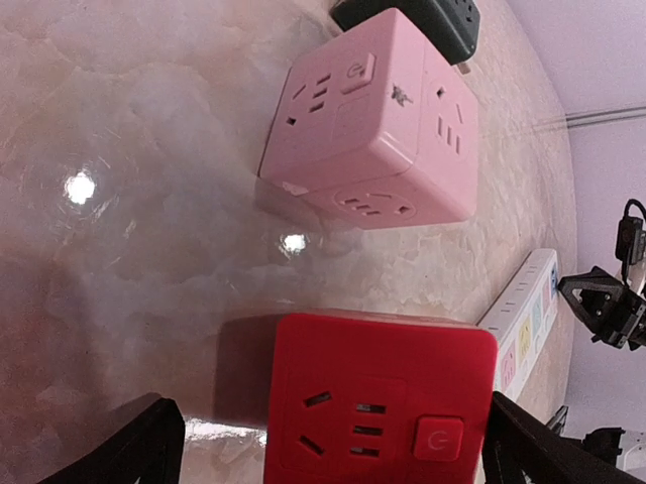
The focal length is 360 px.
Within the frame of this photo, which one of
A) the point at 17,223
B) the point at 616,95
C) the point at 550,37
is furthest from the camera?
the point at 616,95

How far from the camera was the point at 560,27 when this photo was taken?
488 millimetres

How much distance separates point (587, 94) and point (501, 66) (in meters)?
0.54

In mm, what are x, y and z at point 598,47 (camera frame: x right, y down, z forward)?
(558, -397, 497)

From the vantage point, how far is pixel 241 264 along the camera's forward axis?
0.13 meters

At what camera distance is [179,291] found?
0.11 metres

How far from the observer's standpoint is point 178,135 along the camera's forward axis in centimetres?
11.0

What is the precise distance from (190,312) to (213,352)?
0.02m

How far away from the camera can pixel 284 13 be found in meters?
0.14

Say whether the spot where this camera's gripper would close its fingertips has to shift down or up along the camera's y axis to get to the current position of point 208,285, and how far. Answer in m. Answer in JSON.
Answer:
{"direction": "up", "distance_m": 0.036}

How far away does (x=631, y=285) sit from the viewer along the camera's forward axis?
31.5 cm

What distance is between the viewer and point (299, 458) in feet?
0.27

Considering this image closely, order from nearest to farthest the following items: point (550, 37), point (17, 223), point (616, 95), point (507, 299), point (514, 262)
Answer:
1. point (17, 223)
2. point (507, 299)
3. point (514, 262)
4. point (550, 37)
5. point (616, 95)

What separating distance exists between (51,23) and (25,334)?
98mm

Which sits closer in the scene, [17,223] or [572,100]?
[17,223]

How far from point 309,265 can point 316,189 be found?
0.04m

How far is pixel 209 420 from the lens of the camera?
0.368 ft

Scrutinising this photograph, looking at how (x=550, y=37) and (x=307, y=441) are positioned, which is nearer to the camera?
(x=307, y=441)

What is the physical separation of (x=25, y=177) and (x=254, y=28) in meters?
0.11

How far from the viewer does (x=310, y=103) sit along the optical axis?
0.12 meters

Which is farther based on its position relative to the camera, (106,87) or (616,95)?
(616,95)

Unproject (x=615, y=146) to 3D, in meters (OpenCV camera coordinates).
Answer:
(0.746, -0.246, 0.677)

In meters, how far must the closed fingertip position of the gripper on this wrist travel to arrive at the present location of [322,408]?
0.01

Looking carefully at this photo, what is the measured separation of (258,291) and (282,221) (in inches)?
1.14

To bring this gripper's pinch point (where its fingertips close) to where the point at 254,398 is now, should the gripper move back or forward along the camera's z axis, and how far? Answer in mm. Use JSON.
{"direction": "forward", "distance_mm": 31}

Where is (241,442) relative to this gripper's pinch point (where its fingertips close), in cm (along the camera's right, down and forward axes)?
(-3.3, 2.6, 2.6)

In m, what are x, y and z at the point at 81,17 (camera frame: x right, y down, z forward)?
(-0.082, -0.076, 0.084)
